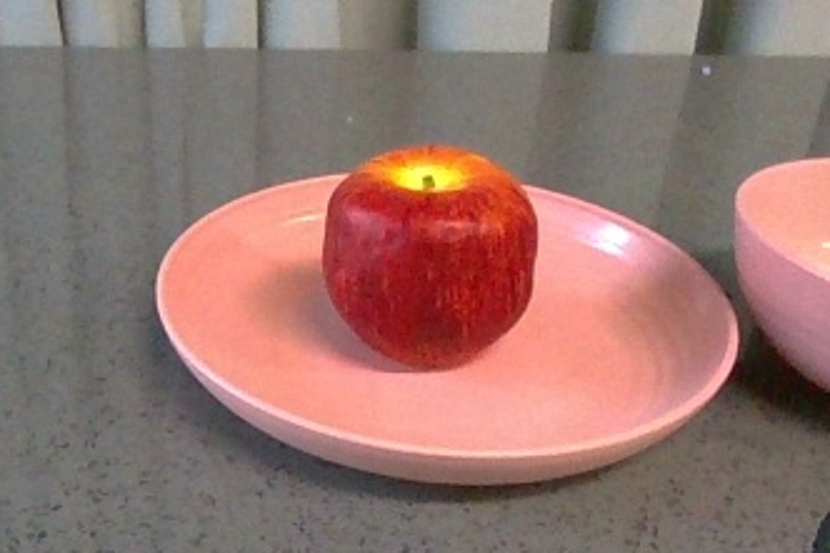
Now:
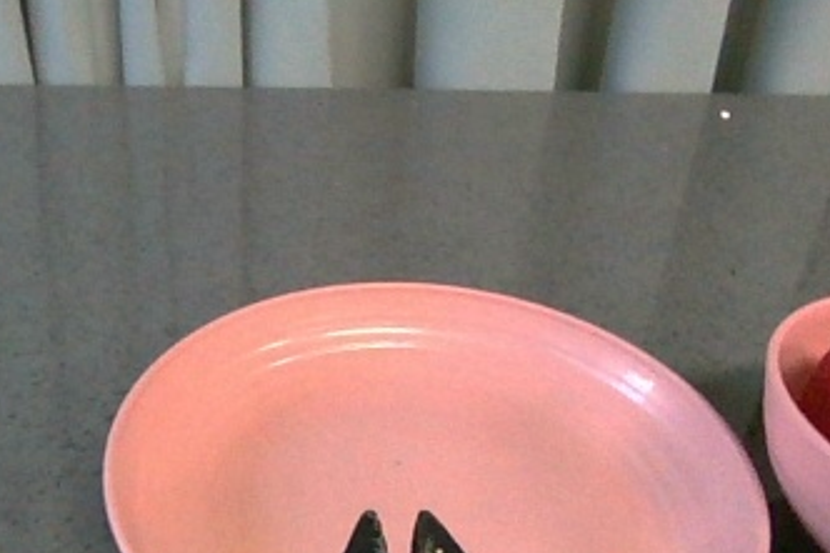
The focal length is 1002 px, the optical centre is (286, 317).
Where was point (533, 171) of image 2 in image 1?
[529, 109]
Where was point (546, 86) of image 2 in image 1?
[540, 48]
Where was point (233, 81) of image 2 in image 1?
[249, 43]
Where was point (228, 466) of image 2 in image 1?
[262, 309]
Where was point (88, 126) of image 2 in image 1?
[116, 75]
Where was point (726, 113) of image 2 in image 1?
[707, 69]
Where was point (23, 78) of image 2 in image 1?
[53, 40]
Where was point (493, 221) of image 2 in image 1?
[493, 145]
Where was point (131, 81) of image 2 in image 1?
[153, 43]
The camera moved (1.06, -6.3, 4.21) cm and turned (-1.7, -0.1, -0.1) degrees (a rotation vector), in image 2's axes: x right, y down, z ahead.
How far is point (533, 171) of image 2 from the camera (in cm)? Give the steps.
Match in image 1: (529, 109)
Lens distortion: small
Corrected for the turn = (529, 109) rotated by (1.7, 0.1, 0.1) degrees = (533, 78)
Shift in y = 78 - 171 = -93 px
Pixels from centre = 78 - 317 = -239 px
Depth = (focal length * move down - pixels from centre * move ahead) / shift = (1002 * (-6.3) - (-239) * 4.21) / (-93) = (-6312.6 - (-1006.19)) / (-93) = -5306.41 / (-93) = 57.1 cm
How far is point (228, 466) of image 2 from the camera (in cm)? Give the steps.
Match in image 1: (262, 309)
Lens distortion: small
Corrected for the turn = (262, 309) rotated by (1.7, 0.1, 0.1) degrees = (264, 279)
Shift in y = 279 - 466 = -187 px
Pixels from centre = 279 - 317 = -38 px
Depth = (focal length * move down - pixels from centre * move ahead) / shift = (1002 * (-6.3) - (-38) * 4.21) / (-187) = (-6312.6 - (-159.98)) / (-187) = -6152.62 / (-187) = 32.9 cm
